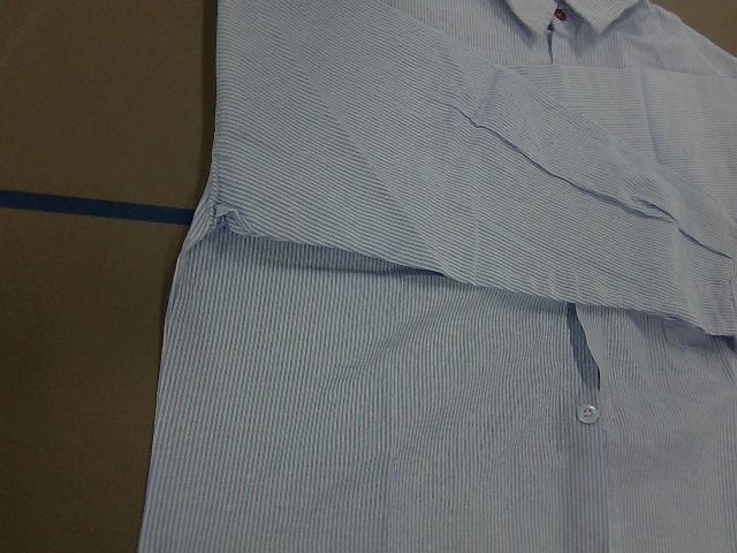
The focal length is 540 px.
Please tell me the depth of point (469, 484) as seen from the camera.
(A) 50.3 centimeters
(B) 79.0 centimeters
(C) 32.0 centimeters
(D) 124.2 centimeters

C

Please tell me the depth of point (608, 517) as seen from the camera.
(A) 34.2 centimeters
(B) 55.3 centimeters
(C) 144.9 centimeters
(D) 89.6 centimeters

A

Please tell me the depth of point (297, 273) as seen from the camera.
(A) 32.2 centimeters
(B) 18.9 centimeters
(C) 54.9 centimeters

A

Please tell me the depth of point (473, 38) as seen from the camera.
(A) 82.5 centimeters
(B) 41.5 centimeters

B

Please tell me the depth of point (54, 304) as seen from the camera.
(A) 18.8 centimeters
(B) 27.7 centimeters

B

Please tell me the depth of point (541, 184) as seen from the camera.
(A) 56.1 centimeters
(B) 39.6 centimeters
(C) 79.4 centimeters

B

